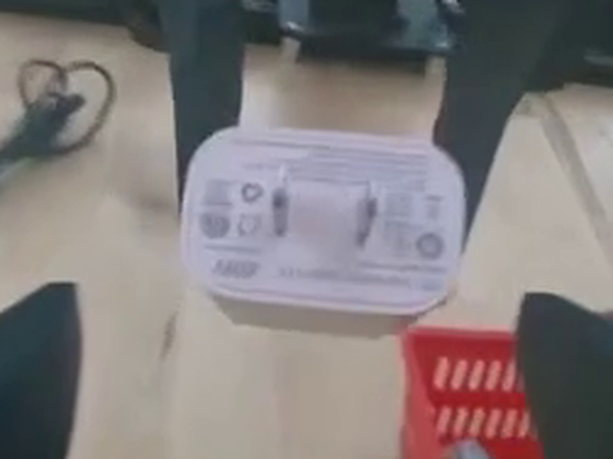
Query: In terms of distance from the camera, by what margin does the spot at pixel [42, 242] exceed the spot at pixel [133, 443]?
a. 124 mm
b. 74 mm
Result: b. 74 mm
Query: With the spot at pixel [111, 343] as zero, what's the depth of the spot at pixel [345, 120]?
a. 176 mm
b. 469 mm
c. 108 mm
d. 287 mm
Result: a. 176 mm
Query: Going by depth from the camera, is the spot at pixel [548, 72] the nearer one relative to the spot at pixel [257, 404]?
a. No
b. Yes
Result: b. Yes
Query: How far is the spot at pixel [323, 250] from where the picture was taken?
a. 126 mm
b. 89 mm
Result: a. 126 mm
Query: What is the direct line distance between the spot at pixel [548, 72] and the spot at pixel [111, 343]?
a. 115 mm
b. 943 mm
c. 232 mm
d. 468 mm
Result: c. 232 mm
